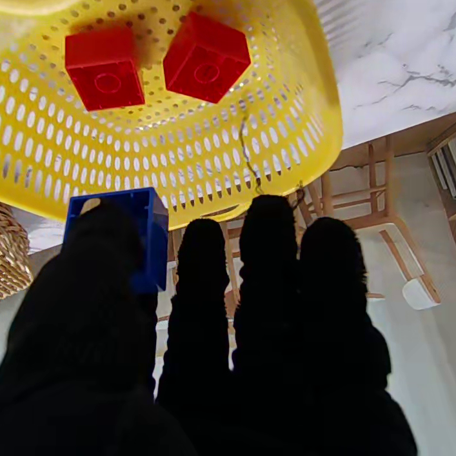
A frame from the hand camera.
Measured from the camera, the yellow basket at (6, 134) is 177 millimetres away.
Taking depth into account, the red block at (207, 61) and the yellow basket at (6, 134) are 106 millimetres apart.
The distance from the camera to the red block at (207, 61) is 168 millimetres.
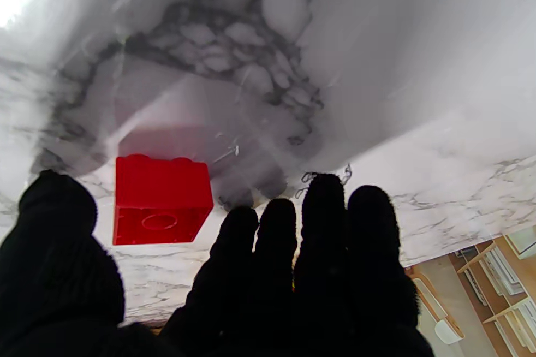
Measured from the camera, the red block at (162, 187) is 102 millimetres away.
